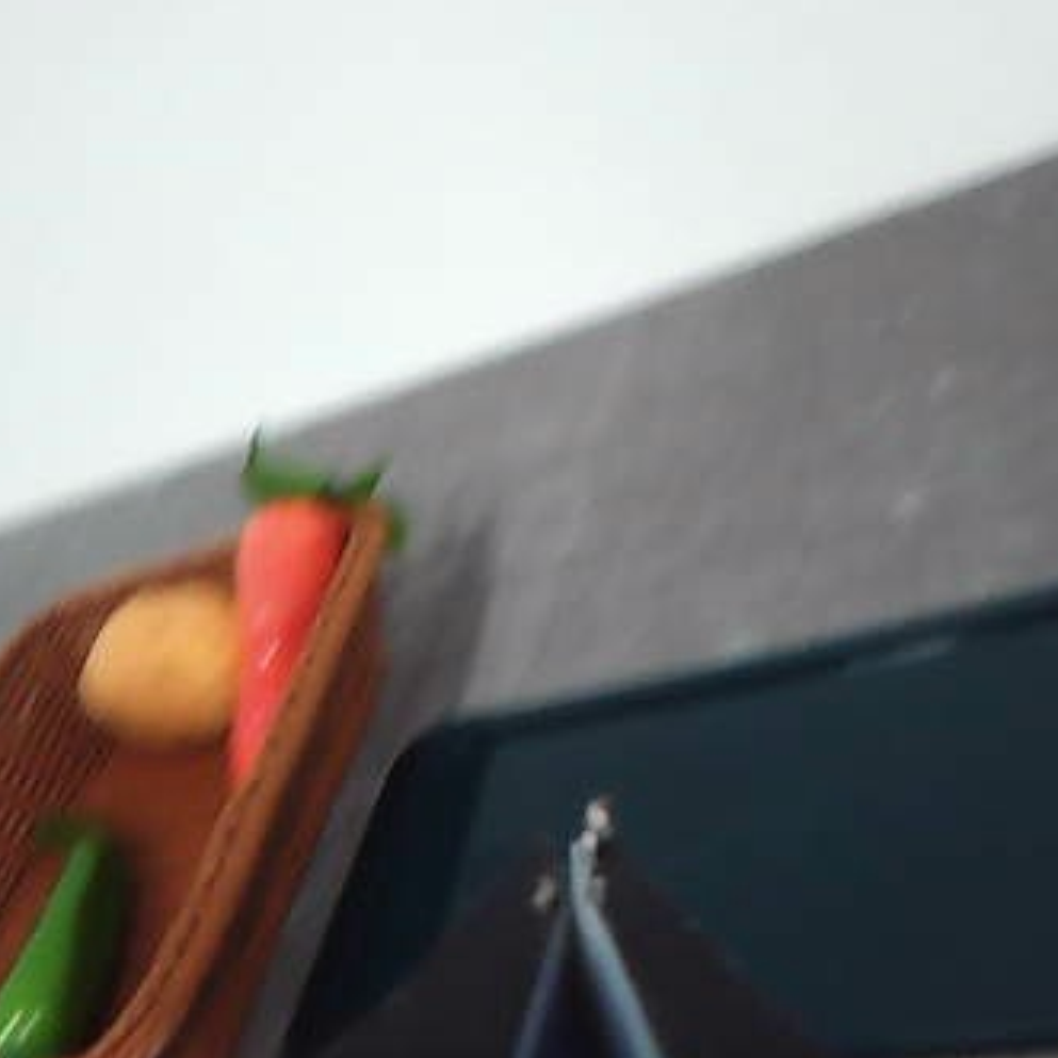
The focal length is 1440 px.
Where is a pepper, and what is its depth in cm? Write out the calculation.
Location: (46, 1008)
Opposite edges: (25, 940), (114, 966)
Span in the image = √((114 - 25)² + (966 - 940)²) = 93 px
True span ≈ 3.0 cm
Depth = focal length × true span / span in the image = 1440 × 3.0 / 93 = 46.5 cm
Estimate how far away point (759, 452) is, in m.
0.609
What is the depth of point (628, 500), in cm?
62.5
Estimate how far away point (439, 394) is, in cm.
82.1
